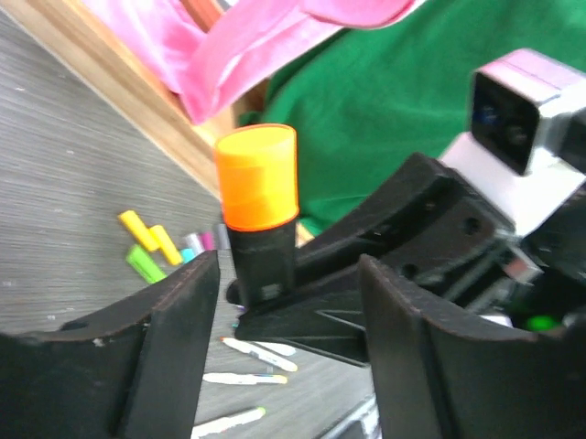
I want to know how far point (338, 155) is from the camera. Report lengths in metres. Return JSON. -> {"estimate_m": 0.452}
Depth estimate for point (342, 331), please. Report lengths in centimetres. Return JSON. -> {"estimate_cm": 17.8}
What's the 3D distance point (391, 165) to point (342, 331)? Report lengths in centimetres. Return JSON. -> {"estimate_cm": 28.4}
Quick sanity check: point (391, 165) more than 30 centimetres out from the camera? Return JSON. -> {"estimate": true}
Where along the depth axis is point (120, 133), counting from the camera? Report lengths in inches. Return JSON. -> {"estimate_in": 13.2}
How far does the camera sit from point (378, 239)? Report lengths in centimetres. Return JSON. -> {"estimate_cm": 18.2}
